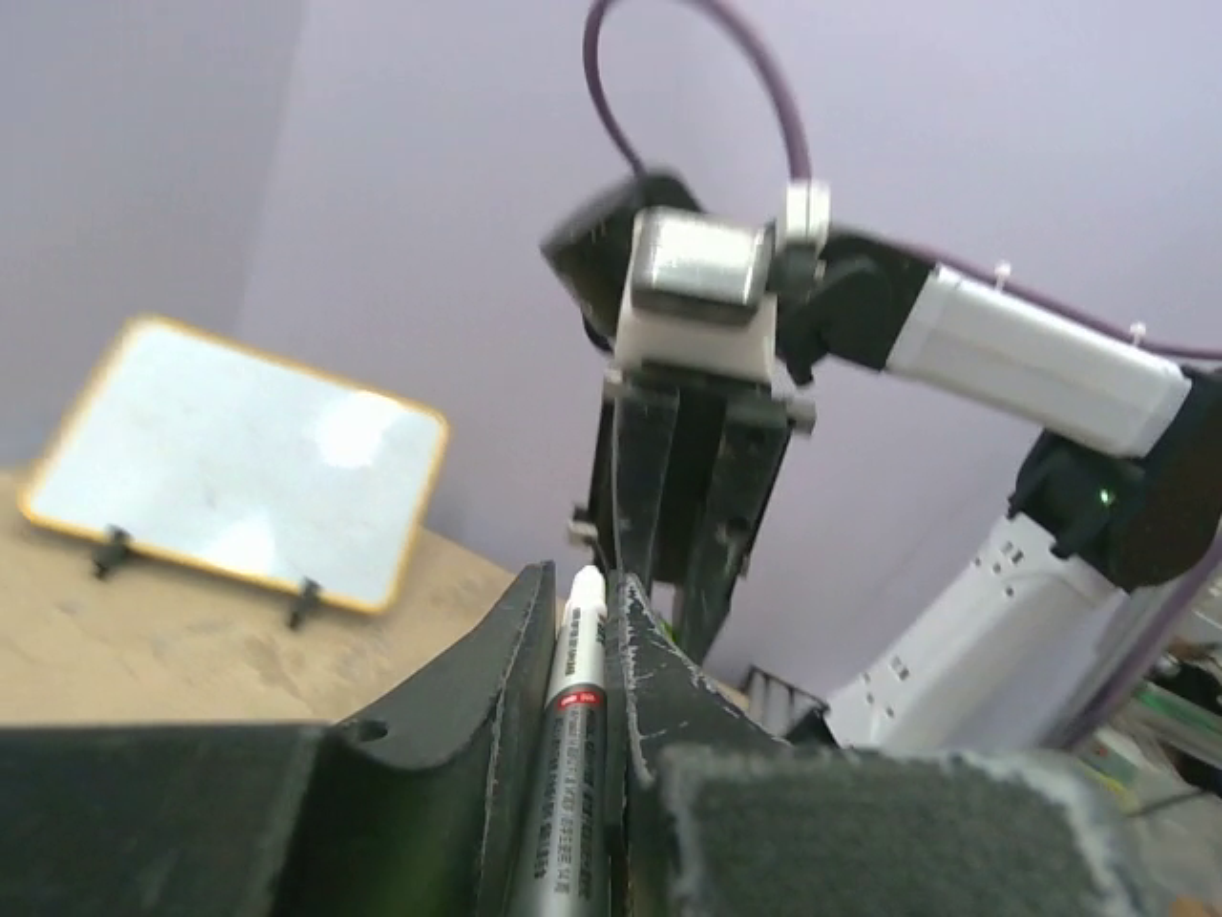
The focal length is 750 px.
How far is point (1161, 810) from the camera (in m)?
0.798
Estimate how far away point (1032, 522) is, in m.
0.464
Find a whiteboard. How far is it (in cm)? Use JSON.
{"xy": [249, 467], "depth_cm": 65.7}
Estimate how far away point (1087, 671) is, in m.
0.737
